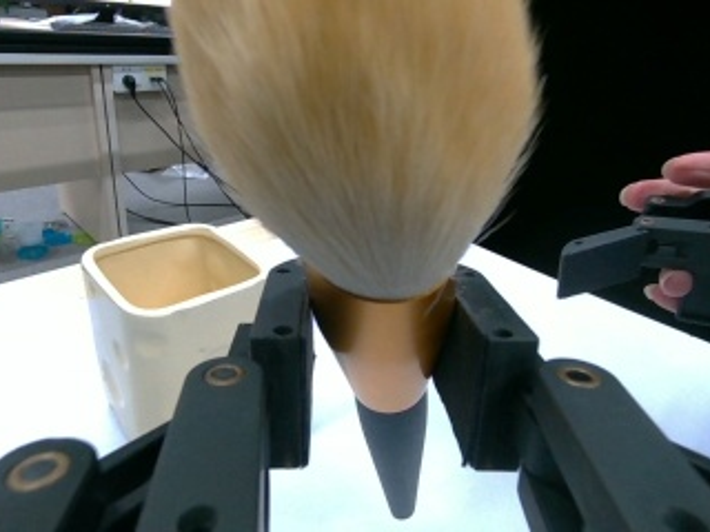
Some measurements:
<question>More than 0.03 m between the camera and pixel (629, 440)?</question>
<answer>yes</answer>
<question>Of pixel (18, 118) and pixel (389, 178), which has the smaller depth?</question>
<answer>Pixel (389, 178) is nearer the lens.</answer>
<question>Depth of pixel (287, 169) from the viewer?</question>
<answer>Its depth is about 0.062 m.</answer>
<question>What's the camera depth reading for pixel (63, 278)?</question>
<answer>Estimated at 0.454 m.</answer>
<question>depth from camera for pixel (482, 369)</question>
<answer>About 0.077 m.</answer>
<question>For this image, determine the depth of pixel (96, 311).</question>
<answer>Somewhere near 0.244 m.</answer>
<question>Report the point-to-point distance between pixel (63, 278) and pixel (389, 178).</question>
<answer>Approximately 0.488 m.</answer>
